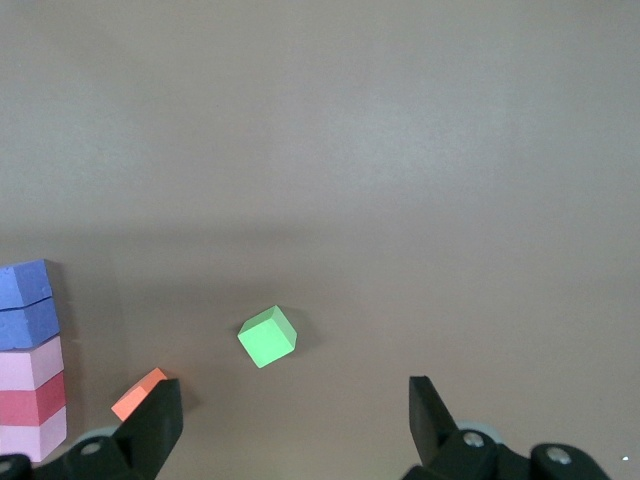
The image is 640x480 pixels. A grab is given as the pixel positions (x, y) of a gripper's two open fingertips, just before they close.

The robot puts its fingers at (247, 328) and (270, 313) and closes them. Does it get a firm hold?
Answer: No

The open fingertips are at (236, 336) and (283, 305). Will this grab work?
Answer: Yes

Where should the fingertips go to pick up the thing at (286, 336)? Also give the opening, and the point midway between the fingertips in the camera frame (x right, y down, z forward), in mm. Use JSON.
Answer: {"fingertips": [[243, 319], [295, 346]], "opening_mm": 90, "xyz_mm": [-80, 138, 585]}

